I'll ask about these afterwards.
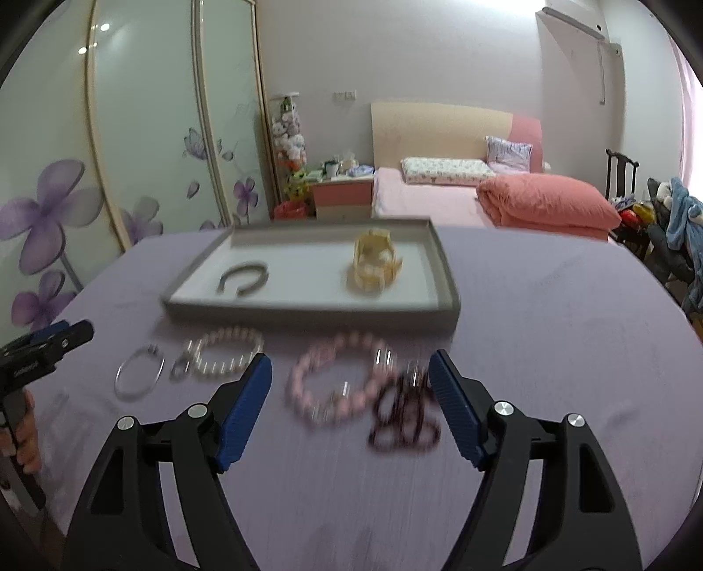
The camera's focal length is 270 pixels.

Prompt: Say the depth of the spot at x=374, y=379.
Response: 0.20 metres.

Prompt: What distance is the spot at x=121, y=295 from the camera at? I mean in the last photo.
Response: 0.34 metres.

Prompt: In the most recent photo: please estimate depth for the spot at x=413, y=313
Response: 0.23 metres.

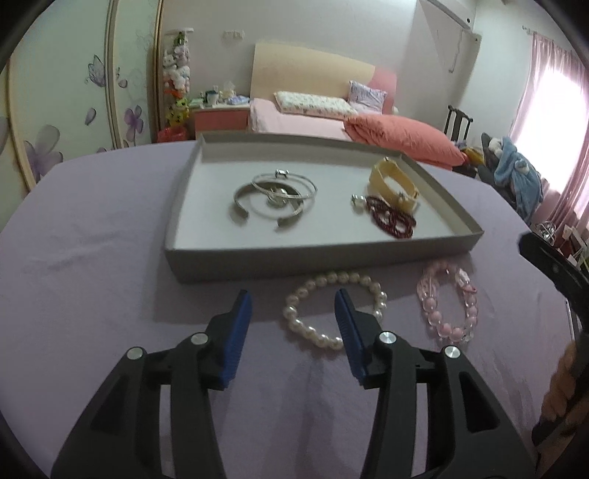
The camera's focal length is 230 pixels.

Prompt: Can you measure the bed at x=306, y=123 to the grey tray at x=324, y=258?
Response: 1.48 metres.

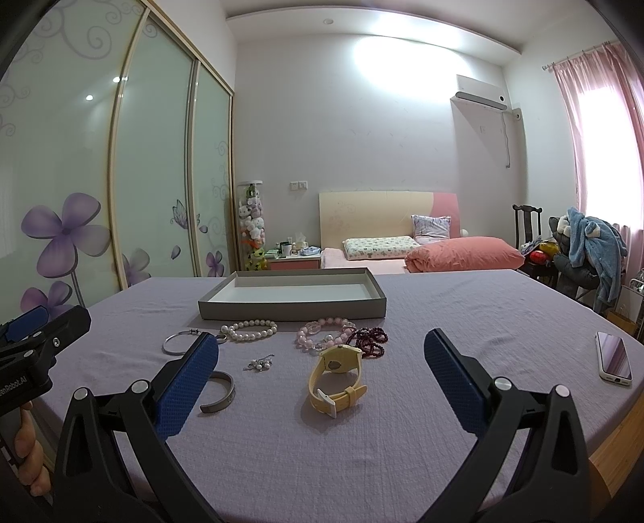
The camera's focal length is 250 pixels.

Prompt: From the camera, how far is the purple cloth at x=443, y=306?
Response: 0.42 metres.

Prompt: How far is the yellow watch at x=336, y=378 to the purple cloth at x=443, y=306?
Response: 0.27 metres.

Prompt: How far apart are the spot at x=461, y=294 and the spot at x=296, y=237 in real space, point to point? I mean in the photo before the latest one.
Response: 0.18 metres.

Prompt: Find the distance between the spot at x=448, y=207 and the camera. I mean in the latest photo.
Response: 2.34 metres.

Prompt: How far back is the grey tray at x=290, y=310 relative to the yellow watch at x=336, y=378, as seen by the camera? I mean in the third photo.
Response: 0.14 metres.

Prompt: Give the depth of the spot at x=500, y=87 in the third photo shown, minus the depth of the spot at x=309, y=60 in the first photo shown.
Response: 0.40 metres.

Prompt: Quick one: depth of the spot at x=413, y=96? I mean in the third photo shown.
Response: 2.17 metres.

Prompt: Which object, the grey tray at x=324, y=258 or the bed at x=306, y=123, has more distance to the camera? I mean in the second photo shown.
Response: The bed.

